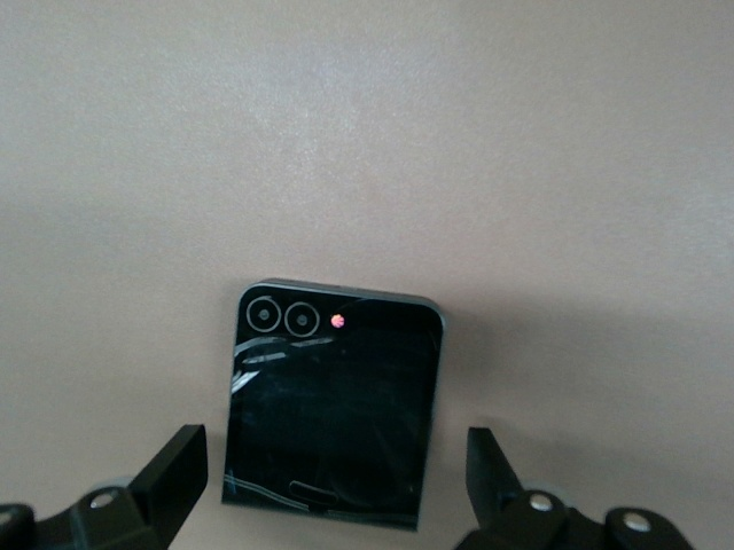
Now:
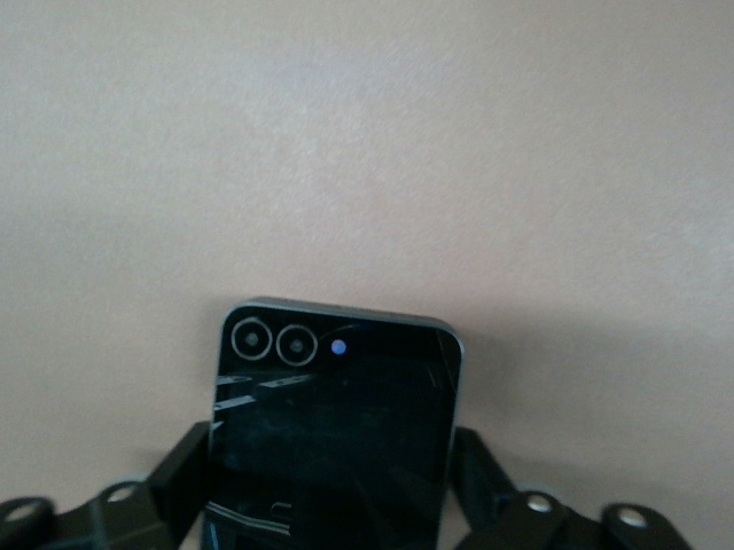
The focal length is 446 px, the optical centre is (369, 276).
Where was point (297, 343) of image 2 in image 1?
[302, 317]
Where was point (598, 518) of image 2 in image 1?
on the gripper
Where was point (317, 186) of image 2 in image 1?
[318, 181]
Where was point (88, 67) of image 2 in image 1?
[118, 80]
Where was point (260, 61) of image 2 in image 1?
[267, 71]
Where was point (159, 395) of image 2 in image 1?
[187, 365]
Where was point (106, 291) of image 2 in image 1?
[139, 276]
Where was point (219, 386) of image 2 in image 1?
[237, 355]
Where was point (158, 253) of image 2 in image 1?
[183, 242]
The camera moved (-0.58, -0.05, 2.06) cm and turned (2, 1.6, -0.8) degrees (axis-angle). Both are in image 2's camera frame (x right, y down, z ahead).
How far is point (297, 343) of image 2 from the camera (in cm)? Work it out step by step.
Same point in image 1: (302, 317)
Lens distortion: small
Corrected for the turn = (302, 317) rotated by (-2, -1.6, 0.8) degrees = (288, 332)
Disparity in y = 332 - 343 = -11 px
Pixels from centre = 332 - 276 = 56 px
Depth = (focal length * move down - pixels from centre * move ahead) / disparity = (446 * (-0.05) - 56 * 2.06) / (-11) = (-22.3 - 115.36) / (-11) = -137.66 / (-11) = 12.5 cm
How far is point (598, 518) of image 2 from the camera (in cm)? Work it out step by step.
Same point in image 1: it moves with the camera, so can't triangulate
Depth ~ 9.8 cm
